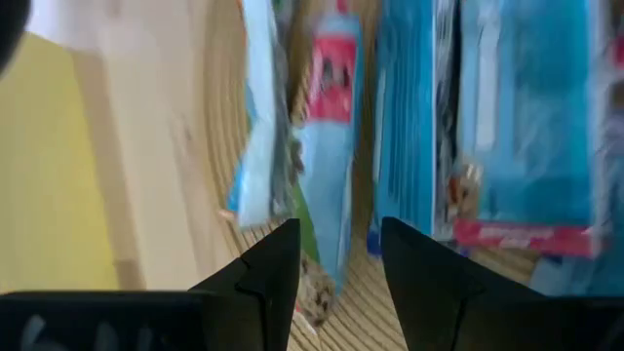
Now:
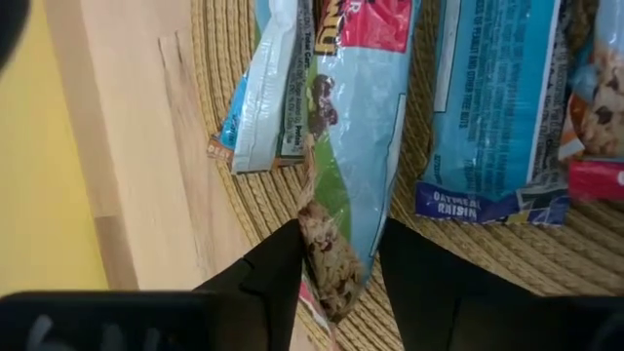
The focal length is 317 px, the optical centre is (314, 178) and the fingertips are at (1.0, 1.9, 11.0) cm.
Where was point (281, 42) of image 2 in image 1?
[266, 135]
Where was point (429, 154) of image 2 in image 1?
[371, 211]
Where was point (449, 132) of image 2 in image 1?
[382, 196]
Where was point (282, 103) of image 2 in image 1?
[270, 177]
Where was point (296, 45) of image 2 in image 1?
[278, 135]
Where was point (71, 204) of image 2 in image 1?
[98, 251]
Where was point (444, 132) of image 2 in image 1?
[379, 196]
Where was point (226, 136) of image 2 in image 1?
[232, 203]
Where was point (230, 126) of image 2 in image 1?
[234, 195]
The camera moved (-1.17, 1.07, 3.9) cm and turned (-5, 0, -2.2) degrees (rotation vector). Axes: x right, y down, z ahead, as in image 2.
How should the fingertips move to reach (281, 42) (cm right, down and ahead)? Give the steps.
Same point in image 1: (266, 135)
Lens distortion: small
Without the rotation = (266, 135) rotated by (5, 0, 2.2) degrees = (267, 105)
Disparity in y = 105 - 42 = 63 px
Pixels from centre = 105 - 178 = -73 px
Depth = (focal length * move down - pixels from centre * move ahead) / disparity = (317 * 1.07 - (-73) * 3.9) / 63 = (339.19 - (-284.7)) / 63 = 623.89 / 63 = 9.9 cm
Right of the camera = (x - centre x) * depth / focal length = (281 - 314) * 9.9 / 317 = -1.0 cm
Down from the camera = (y - centre y) * depth / focal length = (42 - 178) * 9.9 / 317 = -4.2 cm
From the fingertips = (right, down, depth) - fingertips = (-1.0, -4.2, 9.9) - (1.0, 1.9, 11.0) = (-2.0, -6.1, -1.1) cm
Between the fingers? no
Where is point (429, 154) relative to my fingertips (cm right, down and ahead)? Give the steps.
Same point in image 1: (371, 211)
Lens distortion: small
Without the rotation = (371, 211) rotated by (5, 0, 2.2) degrees = (370, 185)
Disparity in x = 370 - 429 = -59 px
Pixels from centre = 370 - 314 = 56 px
Depth = (focal length * move right - pixels from centre * move ahead) / disparity = (317 * (-1.17) - 56 * 3.9) / (-59) = (-370.89 - 218.4) / (-59) = -589.29 / (-59) = 10.0 cm
Right of the camera = (x - centre x) * depth / focal length = (429 - 314) * 10.0 / 317 = 3.6 cm
Down from the camera = (y - centre y) * depth / focal length = (154 - 178) * 10.0 / 317 = -0.8 cm
From the fingertips = (right, down, depth) - fingertips = (3.6, -0.8, 10.0) - (1.0, 1.9, 11.0) = (2.6, -2.7, -1.0) cm
Between the fingers? no
